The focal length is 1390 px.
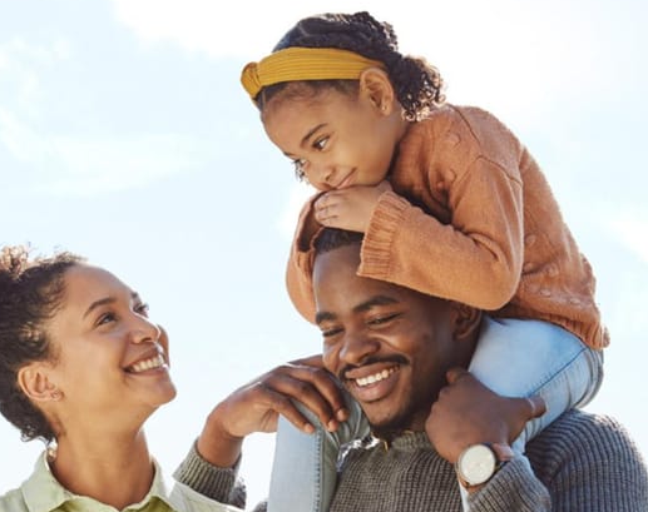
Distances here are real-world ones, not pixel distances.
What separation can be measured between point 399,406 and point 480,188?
2.10 ft

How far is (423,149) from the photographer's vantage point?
4019mm

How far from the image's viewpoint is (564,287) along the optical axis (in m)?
4.05

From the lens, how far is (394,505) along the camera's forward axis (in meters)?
3.82

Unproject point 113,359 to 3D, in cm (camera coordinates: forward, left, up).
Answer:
(411, 63, -31)

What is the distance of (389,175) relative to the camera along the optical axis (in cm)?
406

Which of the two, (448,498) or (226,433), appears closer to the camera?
(448,498)

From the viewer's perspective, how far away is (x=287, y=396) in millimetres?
4156

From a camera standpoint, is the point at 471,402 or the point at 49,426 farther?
the point at 49,426

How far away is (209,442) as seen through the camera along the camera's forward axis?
449 centimetres

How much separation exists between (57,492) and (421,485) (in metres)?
1.08

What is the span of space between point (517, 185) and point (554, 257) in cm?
28

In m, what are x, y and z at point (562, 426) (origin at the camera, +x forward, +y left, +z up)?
(3.85, -0.65, -0.47)

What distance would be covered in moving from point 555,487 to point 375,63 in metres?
1.33

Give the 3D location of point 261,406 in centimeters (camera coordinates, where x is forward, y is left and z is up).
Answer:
(427, 19, -46)

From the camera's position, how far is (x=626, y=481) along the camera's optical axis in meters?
3.62

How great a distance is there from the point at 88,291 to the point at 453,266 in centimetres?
117

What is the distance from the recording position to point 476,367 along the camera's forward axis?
3.82m

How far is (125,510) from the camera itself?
4.07 m

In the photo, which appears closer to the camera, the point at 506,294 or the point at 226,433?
the point at 506,294

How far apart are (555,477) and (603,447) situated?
16cm
